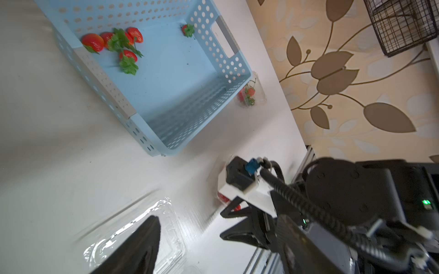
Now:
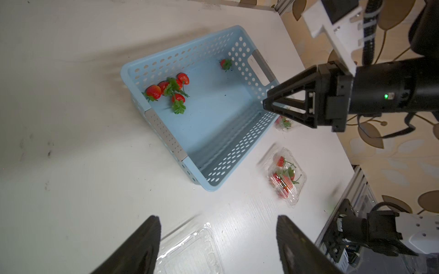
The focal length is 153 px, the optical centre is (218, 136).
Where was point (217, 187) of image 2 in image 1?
[175, 150]
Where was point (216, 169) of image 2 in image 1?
[176, 139]
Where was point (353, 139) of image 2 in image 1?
[306, 121]
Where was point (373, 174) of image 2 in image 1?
[321, 152]
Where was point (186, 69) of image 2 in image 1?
[139, 24]
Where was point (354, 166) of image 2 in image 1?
[307, 146]
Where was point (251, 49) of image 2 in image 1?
[214, 15]
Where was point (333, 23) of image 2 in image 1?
moved
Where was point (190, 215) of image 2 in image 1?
[145, 190]
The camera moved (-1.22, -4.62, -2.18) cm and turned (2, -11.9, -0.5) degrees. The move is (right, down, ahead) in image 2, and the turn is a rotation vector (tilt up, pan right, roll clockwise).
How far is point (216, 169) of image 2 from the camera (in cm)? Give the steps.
Match in image 1: (176, 139)
Lens distortion: small
With the camera's turn undone = (176, 139) rotated by (-2, 11.9, 0.5) degrees = (209, 144)
Shift in y = 144 - 169 = -25 px
Pixels from centre = 144 - 136 = 8 px
Depth = (focal length * move down - pixels from centre * move ahead) / shift = (153 * (-4.62) - 8 * (-2.18)) / (-25) = (-706.86 - (-17.44)) / (-25) = -689.42 / (-25) = 27.6 cm
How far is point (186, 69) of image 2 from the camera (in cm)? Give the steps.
Match in image 1: (139, 24)
Lens distortion: small, but non-square pixels can throw off triangulation
Estimated depth: about 33.5 cm
